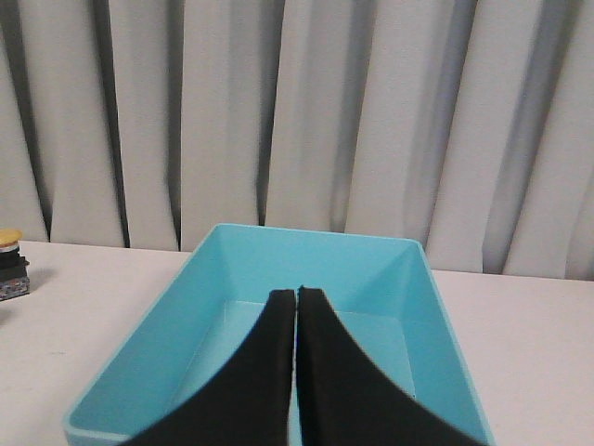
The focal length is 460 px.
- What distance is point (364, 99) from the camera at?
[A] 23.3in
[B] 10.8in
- [A]
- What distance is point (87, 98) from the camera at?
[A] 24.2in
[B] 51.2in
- [A]
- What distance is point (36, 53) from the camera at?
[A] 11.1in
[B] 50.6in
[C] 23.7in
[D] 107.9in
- [C]
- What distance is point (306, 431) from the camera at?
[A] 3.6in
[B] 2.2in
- [A]
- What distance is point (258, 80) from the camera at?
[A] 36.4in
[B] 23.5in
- [B]
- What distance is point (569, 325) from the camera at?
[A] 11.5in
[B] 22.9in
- [B]
